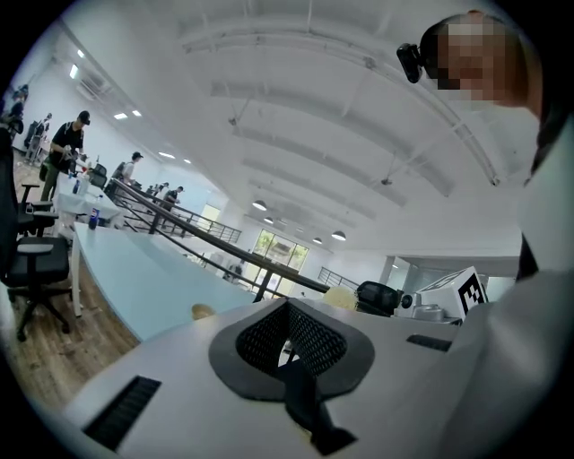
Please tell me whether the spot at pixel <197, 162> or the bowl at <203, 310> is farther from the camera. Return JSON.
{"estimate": "spot at pixel <197, 162>"}
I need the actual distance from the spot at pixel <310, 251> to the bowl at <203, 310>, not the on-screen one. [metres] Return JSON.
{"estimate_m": 6.96}
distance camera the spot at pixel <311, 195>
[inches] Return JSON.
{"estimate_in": 200}
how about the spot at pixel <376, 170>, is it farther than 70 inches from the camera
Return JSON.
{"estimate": true}
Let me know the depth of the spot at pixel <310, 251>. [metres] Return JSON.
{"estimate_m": 7.21}
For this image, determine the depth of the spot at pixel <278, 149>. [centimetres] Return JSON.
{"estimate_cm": 363}
